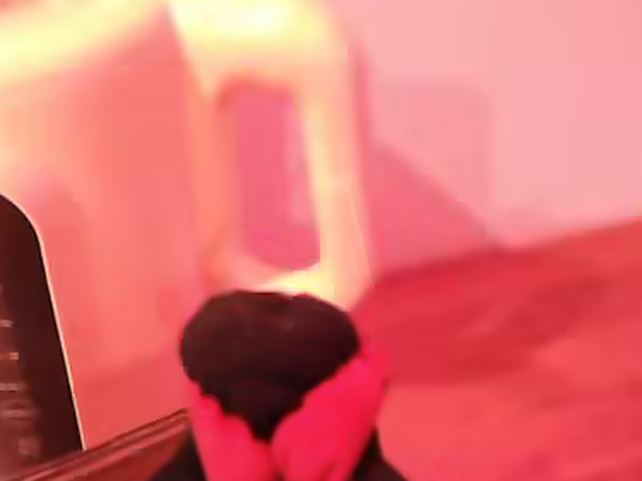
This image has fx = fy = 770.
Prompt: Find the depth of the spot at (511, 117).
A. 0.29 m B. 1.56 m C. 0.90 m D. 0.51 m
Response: D

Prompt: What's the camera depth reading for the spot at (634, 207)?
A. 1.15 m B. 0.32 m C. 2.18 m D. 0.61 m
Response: D

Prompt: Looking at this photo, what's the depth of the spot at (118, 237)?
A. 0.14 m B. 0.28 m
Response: B

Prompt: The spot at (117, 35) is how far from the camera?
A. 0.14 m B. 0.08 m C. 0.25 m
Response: C

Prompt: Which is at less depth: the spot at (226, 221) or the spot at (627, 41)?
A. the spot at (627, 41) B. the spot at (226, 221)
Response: B

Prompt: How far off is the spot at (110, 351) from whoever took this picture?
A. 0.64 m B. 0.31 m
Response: B

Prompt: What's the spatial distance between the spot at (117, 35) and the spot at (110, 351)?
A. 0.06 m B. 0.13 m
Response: B

